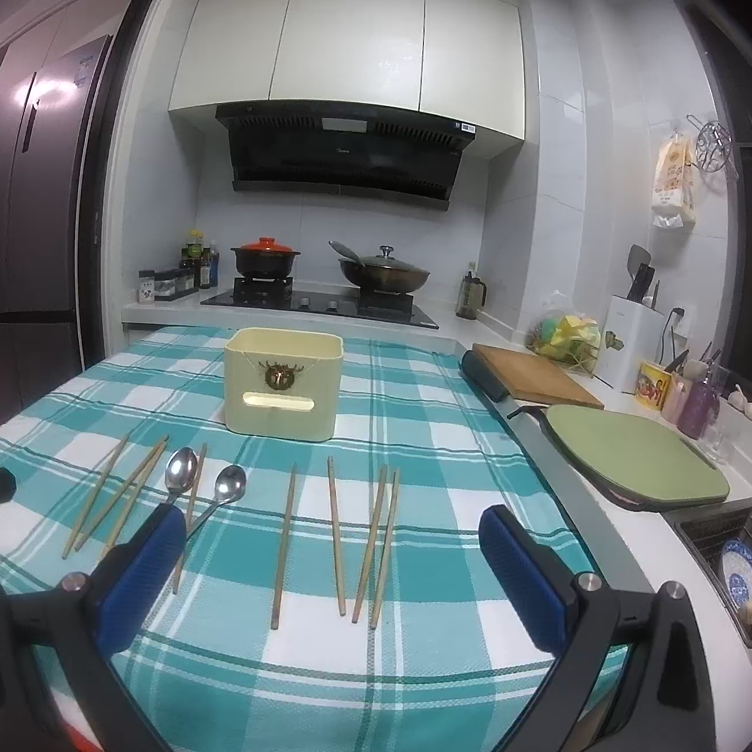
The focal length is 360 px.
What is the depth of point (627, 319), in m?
0.671
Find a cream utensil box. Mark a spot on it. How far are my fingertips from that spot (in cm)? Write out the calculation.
Where the fingertips would meet: pixel (333, 498), depth ≈ 12.9 cm
Cream utensil box: pixel (280, 374), depth ≈ 45.1 cm
Ahead = object depth − fingertip depth = 45.1 − 12.9 = 32.2 cm
Right of the fingertips ≈ -6.5 cm
Down from the fingertips ≈ -7.0 cm
Distance = √(ahead² + right² + down²) = √(32.2² + (-6.5)² + (-7.0)²) = 33.6 cm
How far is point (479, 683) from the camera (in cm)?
18.5
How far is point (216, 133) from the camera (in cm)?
117.7
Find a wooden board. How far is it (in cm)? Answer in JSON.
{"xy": [531, 377], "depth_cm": 63.1}
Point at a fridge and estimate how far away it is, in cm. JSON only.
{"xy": [42, 291], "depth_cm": 88.9}
